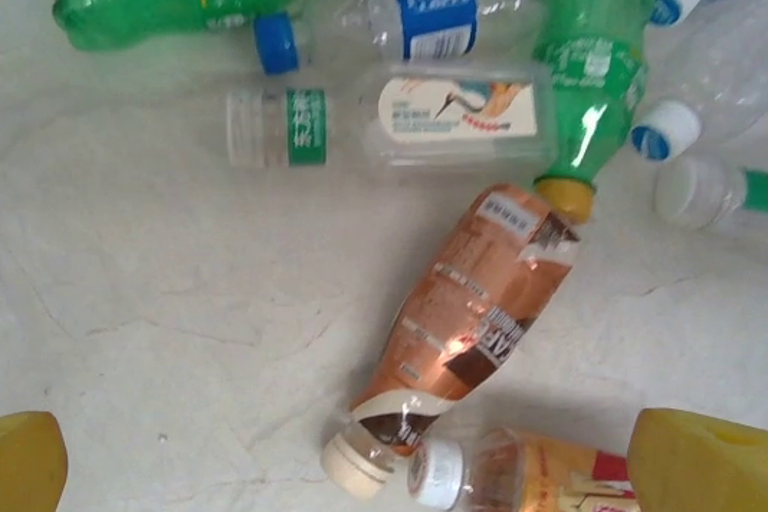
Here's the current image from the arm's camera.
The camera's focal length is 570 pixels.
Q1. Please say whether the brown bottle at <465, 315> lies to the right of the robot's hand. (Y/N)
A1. Y

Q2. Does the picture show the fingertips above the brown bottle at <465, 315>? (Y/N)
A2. N.

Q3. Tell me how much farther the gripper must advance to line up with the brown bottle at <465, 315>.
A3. 0.14 m from the fingertips.

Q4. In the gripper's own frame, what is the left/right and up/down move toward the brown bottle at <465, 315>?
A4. It's 0.06 m right and 0.08 m down.

